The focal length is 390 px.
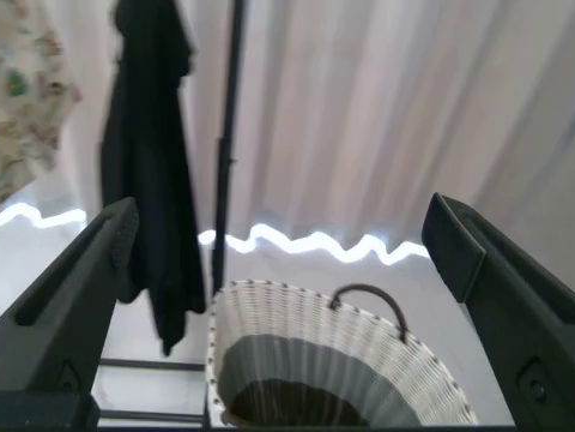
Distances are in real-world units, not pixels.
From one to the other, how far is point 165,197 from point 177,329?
274mm

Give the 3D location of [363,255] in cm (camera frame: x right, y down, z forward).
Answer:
(29.9, 15.5, 158.3)

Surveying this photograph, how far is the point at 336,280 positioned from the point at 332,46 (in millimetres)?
797

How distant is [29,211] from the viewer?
1.378 metres

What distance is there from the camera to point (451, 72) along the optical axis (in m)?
1.194

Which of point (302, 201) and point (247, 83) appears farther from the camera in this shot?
point (302, 201)

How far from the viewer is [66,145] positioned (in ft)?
4.112

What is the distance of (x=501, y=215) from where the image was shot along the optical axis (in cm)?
140.9

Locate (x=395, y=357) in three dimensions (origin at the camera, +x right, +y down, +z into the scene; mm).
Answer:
(197, 258, 729)

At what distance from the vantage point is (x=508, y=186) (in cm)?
140.2

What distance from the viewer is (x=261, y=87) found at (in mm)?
1168

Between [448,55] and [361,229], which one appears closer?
[448,55]

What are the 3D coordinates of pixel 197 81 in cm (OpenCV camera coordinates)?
(-26.9, -39.9, 112.5)

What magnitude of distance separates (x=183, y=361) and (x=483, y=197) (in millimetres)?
1184

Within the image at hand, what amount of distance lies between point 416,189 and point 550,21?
60.8 centimetres

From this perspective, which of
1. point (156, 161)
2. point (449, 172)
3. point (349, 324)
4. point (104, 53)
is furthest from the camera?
point (449, 172)

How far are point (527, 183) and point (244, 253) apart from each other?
984 millimetres

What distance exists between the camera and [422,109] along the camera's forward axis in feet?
4.149

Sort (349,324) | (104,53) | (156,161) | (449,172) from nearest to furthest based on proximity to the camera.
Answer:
(156,161)
(349,324)
(104,53)
(449,172)

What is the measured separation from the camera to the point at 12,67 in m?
0.530

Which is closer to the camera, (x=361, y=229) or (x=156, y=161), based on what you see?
(x=156, y=161)

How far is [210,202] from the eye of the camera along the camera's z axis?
1.395 meters

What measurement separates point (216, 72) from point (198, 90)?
77 millimetres
